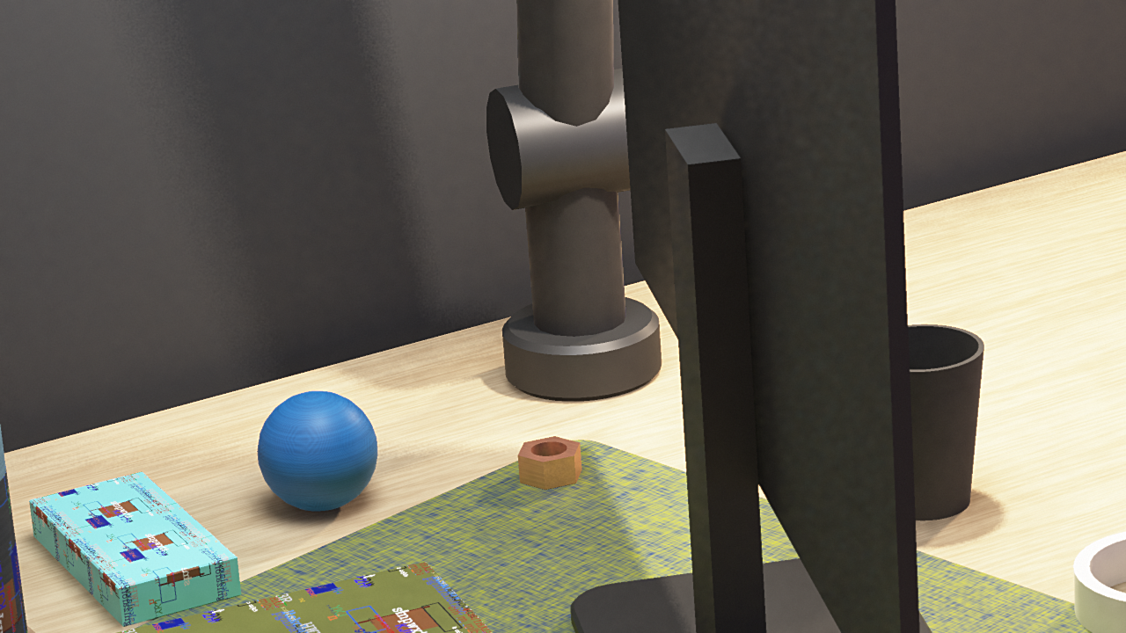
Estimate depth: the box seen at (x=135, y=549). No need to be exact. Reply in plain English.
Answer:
The box seen at (x=135, y=549) has a depth from the camera of 202 cm.
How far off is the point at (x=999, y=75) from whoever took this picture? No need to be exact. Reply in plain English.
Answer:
Along the camera's viewing axis, the point at (x=999, y=75) is 255 cm out.
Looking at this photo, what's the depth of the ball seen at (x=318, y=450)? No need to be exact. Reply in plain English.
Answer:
The distance from the camera to the ball seen at (x=318, y=450) is 207 cm.
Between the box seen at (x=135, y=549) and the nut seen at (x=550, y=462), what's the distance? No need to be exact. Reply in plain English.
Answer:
The direct distance between the box seen at (x=135, y=549) and the nut seen at (x=550, y=462) works out to 24 cm.
